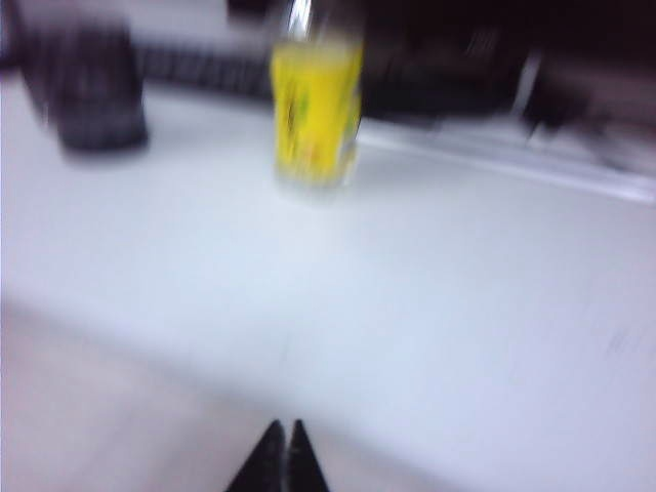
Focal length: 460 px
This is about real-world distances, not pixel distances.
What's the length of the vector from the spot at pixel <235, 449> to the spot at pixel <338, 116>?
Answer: That's roughly 22.0 centimeters.
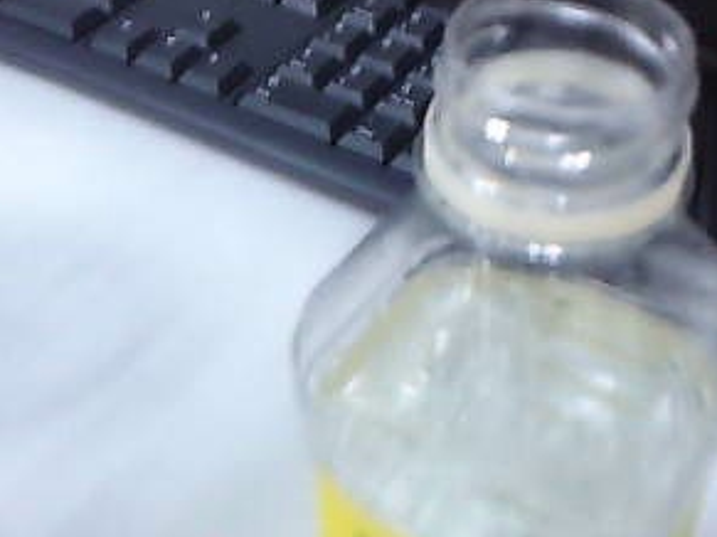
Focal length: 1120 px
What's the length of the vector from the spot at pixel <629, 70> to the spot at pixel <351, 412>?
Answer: That's roughly 6.0 centimeters.
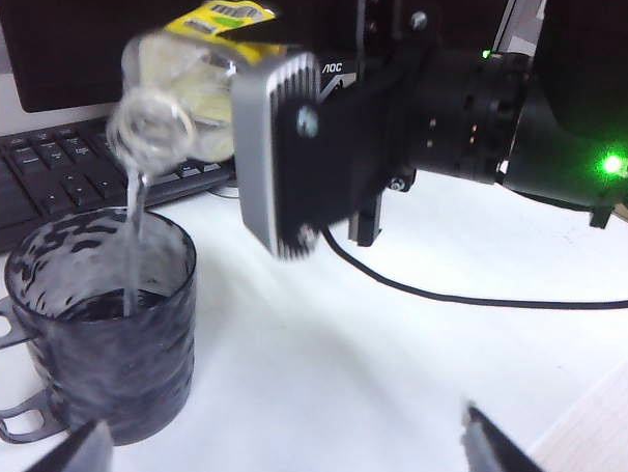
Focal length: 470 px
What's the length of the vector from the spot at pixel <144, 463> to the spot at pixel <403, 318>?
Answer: That's roughly 18.7 centimeters.
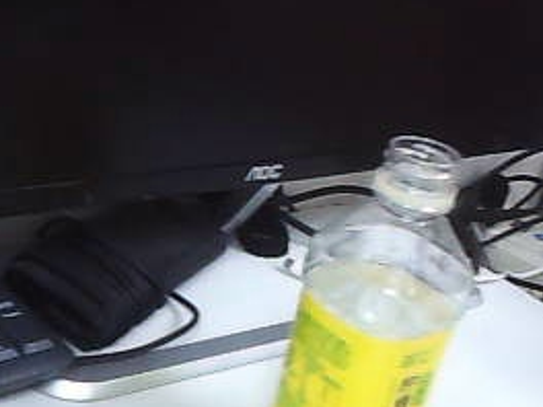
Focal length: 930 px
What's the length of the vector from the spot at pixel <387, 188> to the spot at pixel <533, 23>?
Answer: That's roughly 29.1 centimeters.
